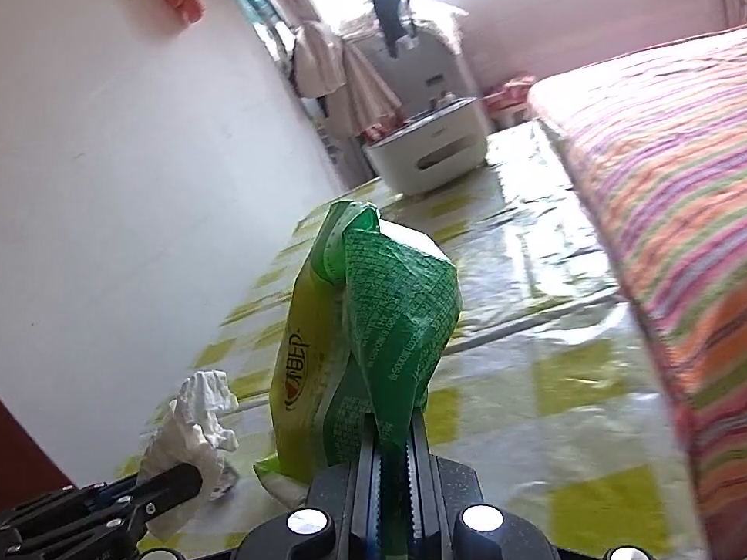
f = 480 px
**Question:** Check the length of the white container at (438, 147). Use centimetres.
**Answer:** 19.5 centimetres

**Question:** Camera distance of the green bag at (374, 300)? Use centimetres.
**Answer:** 12.2 centimetres

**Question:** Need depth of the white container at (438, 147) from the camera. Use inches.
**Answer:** 29.4 inches

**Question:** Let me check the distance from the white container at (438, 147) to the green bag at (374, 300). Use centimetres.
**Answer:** 68.6 centimetres

